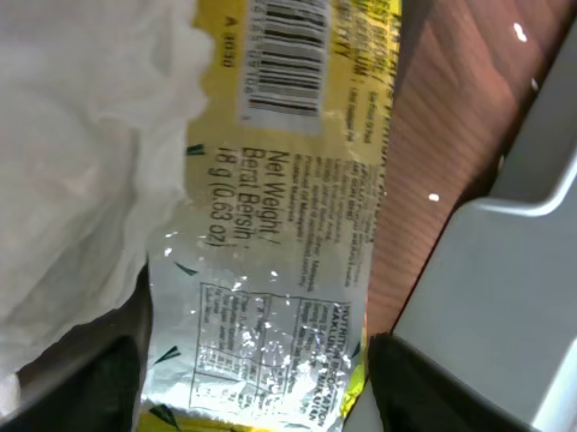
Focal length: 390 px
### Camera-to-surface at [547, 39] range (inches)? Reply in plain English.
The depth at the surface at [547, 39] is 7 inches.

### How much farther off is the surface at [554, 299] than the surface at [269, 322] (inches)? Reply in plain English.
Along the optical axis, the surface at [554, 299] is offset behind the surface at [269, 322] by 2 inches.

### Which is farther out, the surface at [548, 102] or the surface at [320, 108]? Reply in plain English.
Between the surface at [548, 102] and the surface at [320, 108], the more distant from the lens is the surface at [548, 102].

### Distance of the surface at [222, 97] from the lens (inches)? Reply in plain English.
The camera sees the surface at [222, 97] at a depth of 3 inches.

